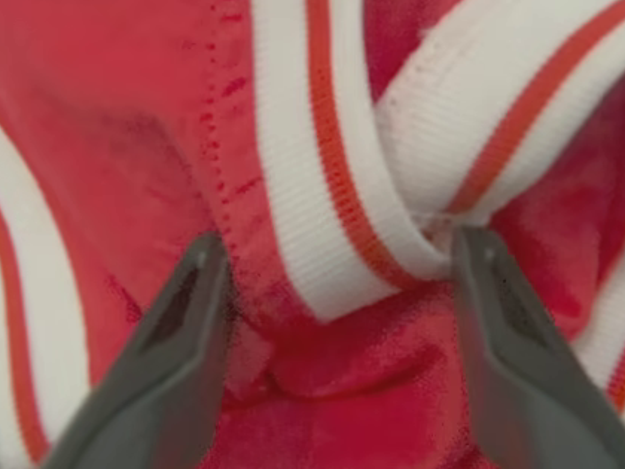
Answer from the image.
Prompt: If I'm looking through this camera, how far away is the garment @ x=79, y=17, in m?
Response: About 0.115 meters

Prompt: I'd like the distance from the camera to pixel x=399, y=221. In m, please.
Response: About 0.090 meters

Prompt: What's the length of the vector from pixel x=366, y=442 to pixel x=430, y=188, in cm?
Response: About 3.6 centimeters

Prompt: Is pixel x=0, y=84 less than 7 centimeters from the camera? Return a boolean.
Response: False

